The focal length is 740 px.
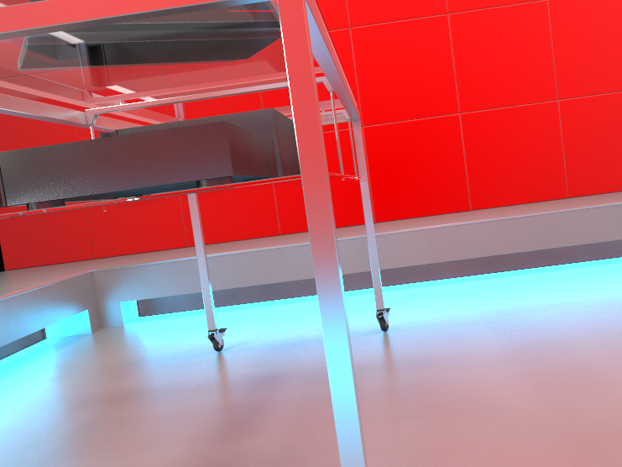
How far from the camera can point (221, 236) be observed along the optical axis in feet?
12.9

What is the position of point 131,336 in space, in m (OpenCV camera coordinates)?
(-0.69, 0.39, 2.89)

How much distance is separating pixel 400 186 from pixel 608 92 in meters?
1.14

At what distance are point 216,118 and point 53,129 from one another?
273cm

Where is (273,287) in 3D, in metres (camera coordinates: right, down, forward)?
(-0.17, 0.24, 3.33)

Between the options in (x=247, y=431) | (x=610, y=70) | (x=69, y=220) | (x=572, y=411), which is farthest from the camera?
(x=69, y=220)

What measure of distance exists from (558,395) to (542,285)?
1.34 metres

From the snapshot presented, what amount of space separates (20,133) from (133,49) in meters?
3.24

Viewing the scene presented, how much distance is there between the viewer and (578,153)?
3726mm

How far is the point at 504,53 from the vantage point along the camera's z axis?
3731mm

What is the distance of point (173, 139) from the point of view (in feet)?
3.45

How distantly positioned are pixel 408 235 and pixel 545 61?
52.9 inches

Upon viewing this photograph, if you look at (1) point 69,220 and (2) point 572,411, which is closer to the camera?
(2) point 572,411

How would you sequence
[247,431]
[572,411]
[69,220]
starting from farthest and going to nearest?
[69,220] → [247,431] → [572,411]

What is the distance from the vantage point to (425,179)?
3.82m

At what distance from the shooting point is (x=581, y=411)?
4.34 feet

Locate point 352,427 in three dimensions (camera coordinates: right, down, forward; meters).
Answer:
(0.04, 0.19, 0.74)

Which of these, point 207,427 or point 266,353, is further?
point 266,353

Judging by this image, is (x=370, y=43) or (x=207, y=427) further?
(x=370, y=43)

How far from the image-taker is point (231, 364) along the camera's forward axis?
213 cm

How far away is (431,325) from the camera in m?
2.28

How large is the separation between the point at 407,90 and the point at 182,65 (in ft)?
8.90

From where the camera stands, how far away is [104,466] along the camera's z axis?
55.7 inches
